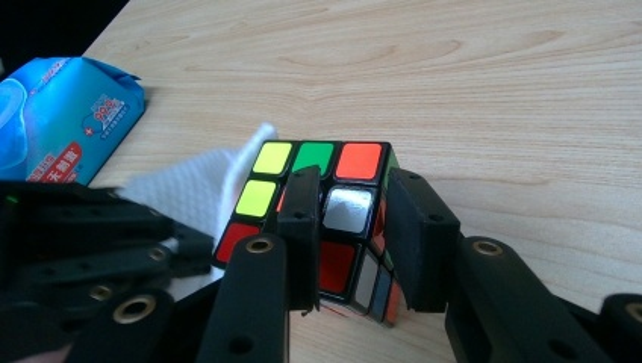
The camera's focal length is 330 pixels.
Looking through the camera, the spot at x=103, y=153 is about 28.8 cm away.
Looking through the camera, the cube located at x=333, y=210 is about 9.5 cm away.
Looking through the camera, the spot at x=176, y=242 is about 14.8 cm away.
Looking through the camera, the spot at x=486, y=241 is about 7.2 cm away.
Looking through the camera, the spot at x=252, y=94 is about 26.0 cm away.
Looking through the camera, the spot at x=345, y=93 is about 21.9 cm away.
